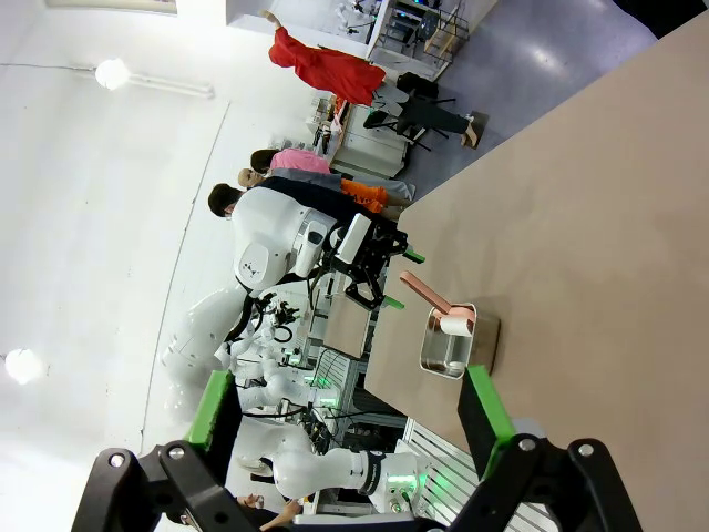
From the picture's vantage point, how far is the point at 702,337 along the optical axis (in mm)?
277

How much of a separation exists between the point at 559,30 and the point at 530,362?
7.474ft

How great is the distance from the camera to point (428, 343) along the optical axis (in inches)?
30.39

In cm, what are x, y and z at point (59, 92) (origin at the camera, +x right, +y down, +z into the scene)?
(-441.9, -266.7, 438.5)

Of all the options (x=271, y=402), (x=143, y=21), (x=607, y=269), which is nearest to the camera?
(x=607, y=269)

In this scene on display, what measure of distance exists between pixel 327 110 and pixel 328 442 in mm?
4357

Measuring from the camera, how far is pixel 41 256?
426.4 centimetres

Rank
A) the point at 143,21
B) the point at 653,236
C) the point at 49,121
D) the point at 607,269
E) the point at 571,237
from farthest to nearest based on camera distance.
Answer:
the point at 49,121
the point at 143,21
the point at 571,237
the point at 607,269
the point at 653,236

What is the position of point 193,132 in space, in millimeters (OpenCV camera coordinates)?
(-2289, -1957, 5113)

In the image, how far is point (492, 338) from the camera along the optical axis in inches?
24.39

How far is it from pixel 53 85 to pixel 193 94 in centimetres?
233.4

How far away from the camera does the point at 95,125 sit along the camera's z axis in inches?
181.34

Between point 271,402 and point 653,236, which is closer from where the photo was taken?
point 653,236

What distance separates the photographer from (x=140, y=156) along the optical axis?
483.3cm

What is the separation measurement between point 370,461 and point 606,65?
1.925 m

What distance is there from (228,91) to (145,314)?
3257mm

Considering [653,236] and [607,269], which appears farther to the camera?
[607,269]

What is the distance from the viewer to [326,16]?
4.819 meters

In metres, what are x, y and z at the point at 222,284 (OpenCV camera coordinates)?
(-1.784, 0.164, 5.155)

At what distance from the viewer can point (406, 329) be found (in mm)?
1021

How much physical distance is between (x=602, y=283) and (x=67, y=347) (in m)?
5.776

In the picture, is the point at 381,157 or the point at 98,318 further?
the point at 98,318

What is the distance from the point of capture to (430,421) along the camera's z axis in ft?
2.517
